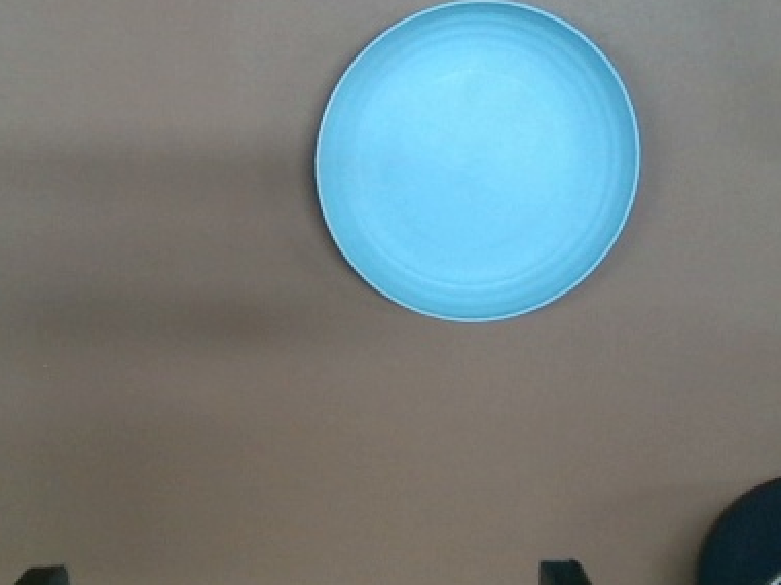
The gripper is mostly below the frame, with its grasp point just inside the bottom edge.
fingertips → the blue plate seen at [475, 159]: 39 centimeters
